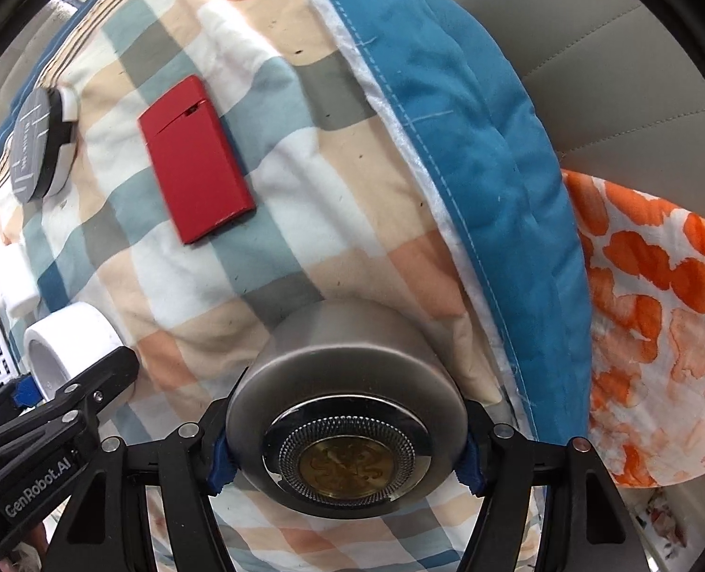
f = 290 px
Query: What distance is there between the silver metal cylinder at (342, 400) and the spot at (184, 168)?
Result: 9.8 centimeters.
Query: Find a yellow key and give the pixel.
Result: I can't spot any yellow key.
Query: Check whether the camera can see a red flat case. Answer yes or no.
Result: Yes.
